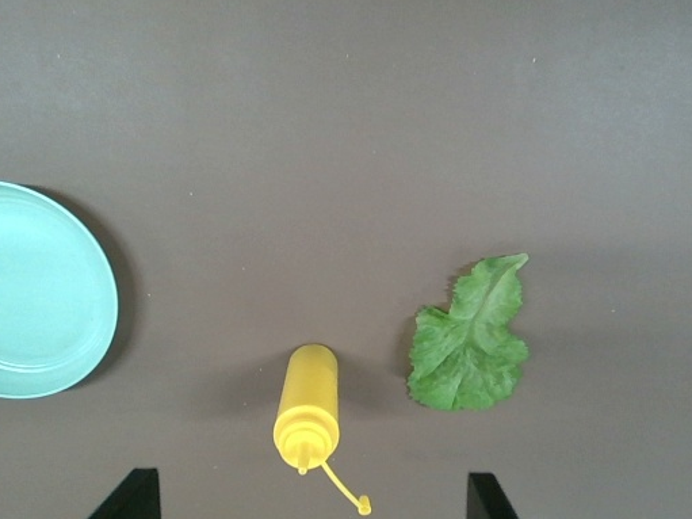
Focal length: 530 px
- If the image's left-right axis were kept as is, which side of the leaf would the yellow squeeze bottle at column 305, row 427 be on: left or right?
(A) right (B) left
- B
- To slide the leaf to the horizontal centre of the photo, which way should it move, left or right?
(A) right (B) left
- B
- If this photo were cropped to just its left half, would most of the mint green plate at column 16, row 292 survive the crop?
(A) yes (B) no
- A
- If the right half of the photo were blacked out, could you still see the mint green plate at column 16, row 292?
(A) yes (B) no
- A
